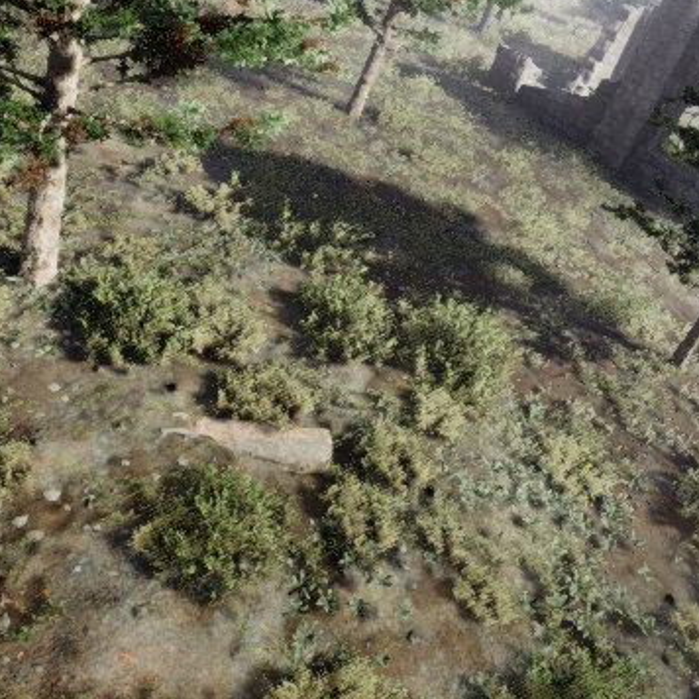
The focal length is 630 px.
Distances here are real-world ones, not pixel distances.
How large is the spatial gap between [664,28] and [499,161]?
7.40 meters

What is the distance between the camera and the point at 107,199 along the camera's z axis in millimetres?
10129

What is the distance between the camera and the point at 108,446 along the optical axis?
6854 millimetres

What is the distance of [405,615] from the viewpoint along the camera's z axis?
6.33m

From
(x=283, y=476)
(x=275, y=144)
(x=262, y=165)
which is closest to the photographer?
(x=283, y=476)

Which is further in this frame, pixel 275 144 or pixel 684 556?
pixel 275 144

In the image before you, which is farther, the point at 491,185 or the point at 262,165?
the point at 491,185

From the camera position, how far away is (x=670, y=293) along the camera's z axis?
13959 mm

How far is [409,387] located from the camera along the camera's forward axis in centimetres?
877

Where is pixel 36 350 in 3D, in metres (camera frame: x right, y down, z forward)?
(-3.39, -0.07, 7.50)

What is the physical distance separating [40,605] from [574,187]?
1560 centimetres

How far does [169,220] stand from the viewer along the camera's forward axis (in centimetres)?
1006

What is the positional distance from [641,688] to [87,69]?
552 inches

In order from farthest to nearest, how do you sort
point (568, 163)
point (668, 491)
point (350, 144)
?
1. point (568, 163)
2. point (350, 144)
3. point (668, 491)

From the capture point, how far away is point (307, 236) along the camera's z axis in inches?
432

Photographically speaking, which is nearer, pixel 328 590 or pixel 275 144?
pixel 328 590

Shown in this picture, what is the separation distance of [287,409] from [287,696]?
3.15 meters

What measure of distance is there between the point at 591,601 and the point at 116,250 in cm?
743

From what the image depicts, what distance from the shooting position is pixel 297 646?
5.97 metres

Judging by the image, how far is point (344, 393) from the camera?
834 centimetres

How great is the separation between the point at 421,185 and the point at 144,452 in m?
9.46

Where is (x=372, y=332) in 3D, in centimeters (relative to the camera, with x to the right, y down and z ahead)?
(35, -28, 882)

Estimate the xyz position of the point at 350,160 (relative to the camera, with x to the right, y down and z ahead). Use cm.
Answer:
(4, -431, 1380)
